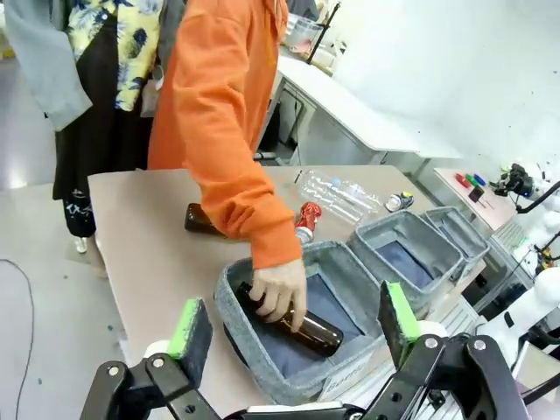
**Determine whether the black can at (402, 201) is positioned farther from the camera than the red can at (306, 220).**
Yes

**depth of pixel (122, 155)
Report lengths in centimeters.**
Approx. 90.1 cm

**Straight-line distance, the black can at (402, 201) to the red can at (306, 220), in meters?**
Approx. 0.442 m

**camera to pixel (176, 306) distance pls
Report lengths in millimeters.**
Approx. 481 mm

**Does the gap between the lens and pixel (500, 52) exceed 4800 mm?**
No

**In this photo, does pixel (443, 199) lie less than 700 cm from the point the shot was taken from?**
Yes

